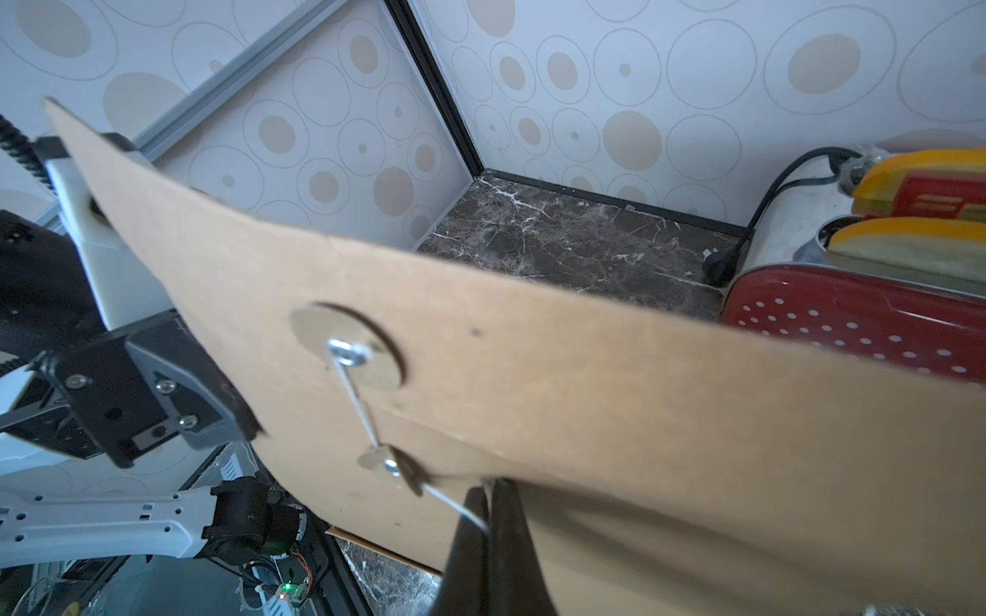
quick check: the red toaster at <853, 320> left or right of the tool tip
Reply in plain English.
The side of the gripper that the red toaster at <853, 320> is on is the right.
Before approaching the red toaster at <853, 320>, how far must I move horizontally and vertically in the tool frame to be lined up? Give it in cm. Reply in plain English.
The alignment correction needed for the red toaster at <853, 320> in gripper coordinates is 28.2 centimetres right and 4.2 centimetres down.
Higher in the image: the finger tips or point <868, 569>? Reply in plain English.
The finger tips are higher in the image.
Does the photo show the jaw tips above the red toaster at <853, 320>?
No.
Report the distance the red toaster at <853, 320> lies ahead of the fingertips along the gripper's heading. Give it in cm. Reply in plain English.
In the pointing direction, the distance still to close between the jaws and the red toaster at <853, 320> is 17.6 centimetres.
